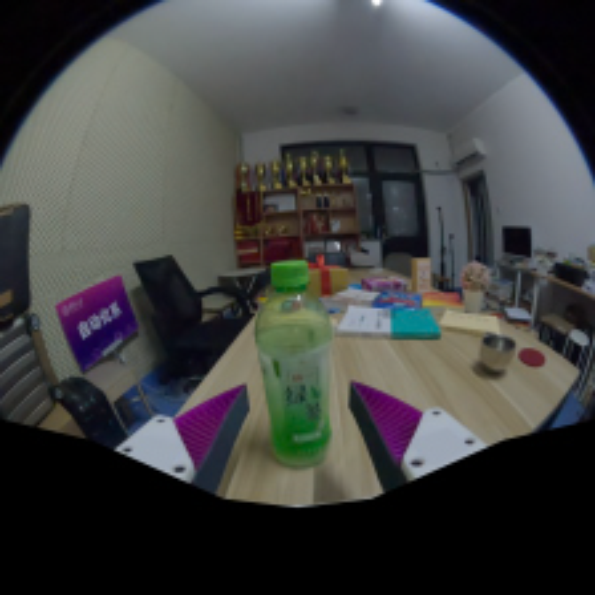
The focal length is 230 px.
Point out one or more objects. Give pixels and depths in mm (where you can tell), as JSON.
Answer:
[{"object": "purple sign", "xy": [96, 322]}, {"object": "clear plastic bottle", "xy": [296, 359]}, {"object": "wooden table", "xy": [399, 373], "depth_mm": 366}, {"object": "small metal cup", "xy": [495, 351]}]

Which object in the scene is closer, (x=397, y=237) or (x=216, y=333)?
(x=216, y=333)

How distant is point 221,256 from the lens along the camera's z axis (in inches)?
112.71

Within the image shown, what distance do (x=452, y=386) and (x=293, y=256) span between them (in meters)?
3.165

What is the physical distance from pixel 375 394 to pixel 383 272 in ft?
5.065

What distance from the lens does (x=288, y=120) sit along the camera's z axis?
290.3 cm

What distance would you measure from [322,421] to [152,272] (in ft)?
4.728

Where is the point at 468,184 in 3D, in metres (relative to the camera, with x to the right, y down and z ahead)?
(3.034, -1.993, 2.898)

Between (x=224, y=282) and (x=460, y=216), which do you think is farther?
(x=460, y=216)

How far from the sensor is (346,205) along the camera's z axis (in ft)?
10.353

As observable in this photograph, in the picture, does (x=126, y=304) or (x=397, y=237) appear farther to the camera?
(x=397, y=237)

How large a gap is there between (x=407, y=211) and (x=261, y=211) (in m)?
2.320

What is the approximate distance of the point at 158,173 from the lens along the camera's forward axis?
4.822 feet

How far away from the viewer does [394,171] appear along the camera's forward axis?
3.162 metres

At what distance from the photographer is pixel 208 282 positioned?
2506 mm

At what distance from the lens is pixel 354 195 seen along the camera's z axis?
3094mm

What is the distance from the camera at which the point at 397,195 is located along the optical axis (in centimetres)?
325.8

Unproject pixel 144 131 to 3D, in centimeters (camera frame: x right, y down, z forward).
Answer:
(-123.7, -132.1, 114.2)
